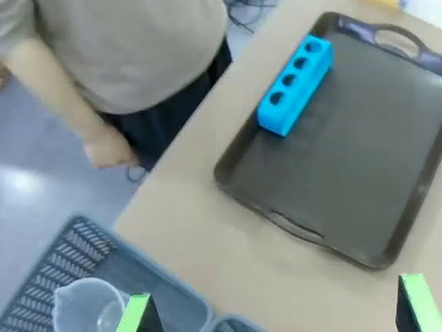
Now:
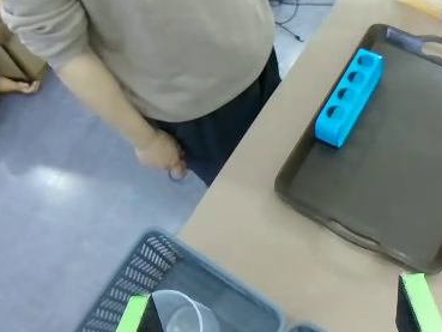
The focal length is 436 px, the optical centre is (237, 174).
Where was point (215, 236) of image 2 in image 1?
[150, 227]
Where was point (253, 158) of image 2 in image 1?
[193, 147]
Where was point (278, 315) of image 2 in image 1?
[206, 308]
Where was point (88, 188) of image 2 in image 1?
[45, 187]
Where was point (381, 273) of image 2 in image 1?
[325, 268]
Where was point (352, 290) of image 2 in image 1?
[293, 286]
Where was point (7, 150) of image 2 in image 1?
out of view
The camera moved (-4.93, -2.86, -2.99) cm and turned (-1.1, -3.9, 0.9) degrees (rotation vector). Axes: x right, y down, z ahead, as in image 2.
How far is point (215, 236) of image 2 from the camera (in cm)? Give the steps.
In image 1: (150, 227)
Lens distortion: small
With the camera's turn undone = (150, 227) rotated by (1.1, 3.9, -0.9) degrees = (181, 219)
Disparity in x = 181 - 215 = -34 px
Pixels from centre = 181 - 237 = -56 px
Depth = (focal length * move right - pixels from centre * move ahead) / disparity = (436 * (-4.93) - (-56) * (-2.99)) / (-34) = (-2149.48 - 167.44) / (-34) = -2316.92 / (-34) = 68.1 cm
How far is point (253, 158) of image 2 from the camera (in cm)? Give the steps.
In image 1: (193, 147)
Lens distortion: small
With the camera's turn undone = (193, 147) rotated by (1.1, 3.9, -0.9) degrees = (222, 139)
Disparity in x = 222 - 253 = -31 px
Pixels from centre = 222 - 237 = -15 px
Depth = (focal length * move right - pixels from centre * move ahead) / disparity = (436 * (-4.93) - (-15) * (-2.99)) / (-31) = (-2149.48 - 44.85) / (-31) = -2194.33 / (-31) = 70.8 cm
